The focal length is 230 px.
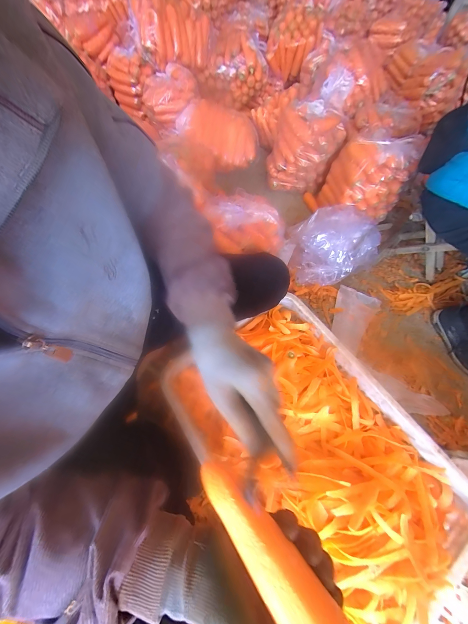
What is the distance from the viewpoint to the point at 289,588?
17.6cm

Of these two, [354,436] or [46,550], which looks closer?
[46,550]

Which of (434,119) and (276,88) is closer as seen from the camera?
(434,119)

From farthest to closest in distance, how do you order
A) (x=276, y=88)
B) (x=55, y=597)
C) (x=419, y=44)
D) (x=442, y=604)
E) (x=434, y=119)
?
(x=276, y=88), (x=434, y=119), (x=419, y=44), (x=442, y=604), (x=55, y=597)

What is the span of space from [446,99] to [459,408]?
3.822 feet

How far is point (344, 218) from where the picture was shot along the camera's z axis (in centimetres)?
84.4

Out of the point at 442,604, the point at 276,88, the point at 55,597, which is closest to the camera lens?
the point at 55,597

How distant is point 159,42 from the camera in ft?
3.040

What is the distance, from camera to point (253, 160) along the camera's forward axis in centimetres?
102.8

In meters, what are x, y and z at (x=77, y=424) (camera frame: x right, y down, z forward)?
(-0.140, 0.100, 0.203)

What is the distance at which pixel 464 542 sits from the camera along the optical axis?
353 millimetres

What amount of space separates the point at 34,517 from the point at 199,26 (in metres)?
1.558

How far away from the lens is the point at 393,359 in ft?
2.499

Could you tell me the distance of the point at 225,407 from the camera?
0.732 ft

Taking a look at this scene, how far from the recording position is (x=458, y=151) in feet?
1.905

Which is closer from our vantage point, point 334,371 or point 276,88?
point 334,371

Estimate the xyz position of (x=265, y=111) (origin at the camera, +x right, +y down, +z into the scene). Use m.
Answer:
(0.141, -0.901, 1.020)

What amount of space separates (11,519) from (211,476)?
16.8 cm

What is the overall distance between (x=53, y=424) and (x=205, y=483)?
0.151m

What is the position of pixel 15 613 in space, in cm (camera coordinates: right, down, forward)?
(-16.6, 22.9, 17.3)

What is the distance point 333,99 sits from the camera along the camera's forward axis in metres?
0.878

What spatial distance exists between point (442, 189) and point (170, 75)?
3.568 feet

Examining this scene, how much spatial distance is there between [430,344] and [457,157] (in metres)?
0.555
